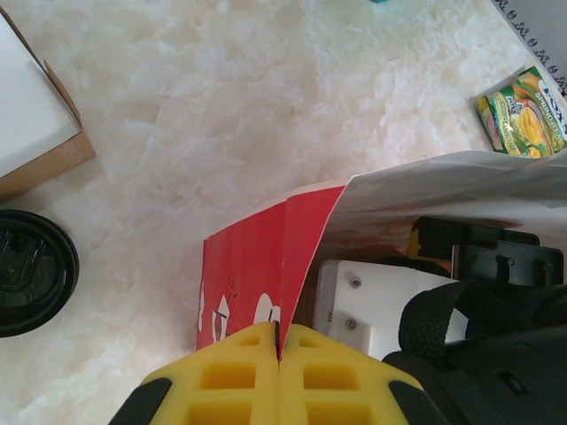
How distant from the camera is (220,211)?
33.4 cm

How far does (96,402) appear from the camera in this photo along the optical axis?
0.278 m

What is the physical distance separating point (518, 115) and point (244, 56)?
1.210 ft

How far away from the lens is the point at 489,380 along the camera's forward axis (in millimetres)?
78

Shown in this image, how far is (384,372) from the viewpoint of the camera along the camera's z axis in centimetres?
6.7

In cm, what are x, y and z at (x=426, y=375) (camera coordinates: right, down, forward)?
(3.5, 3.7, 8.0)

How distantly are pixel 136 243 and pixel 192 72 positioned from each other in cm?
17.5

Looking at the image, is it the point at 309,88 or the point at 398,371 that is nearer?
the point at 398,371

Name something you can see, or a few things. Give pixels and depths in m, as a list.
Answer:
- desk (266, 115): 0.364 m

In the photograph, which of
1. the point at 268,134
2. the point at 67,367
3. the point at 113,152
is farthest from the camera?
the point at 268,134

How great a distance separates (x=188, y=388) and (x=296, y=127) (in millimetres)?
338

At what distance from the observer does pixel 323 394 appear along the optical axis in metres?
0.060

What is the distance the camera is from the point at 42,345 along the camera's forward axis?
271 mm

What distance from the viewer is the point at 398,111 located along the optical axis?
0.423 m

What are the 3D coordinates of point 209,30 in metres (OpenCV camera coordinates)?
(-0.070, -0.190, 0.355)

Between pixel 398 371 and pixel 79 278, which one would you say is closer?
pixel 398 371

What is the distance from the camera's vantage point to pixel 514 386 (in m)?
0.077

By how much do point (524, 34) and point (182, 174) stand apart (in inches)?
24.92
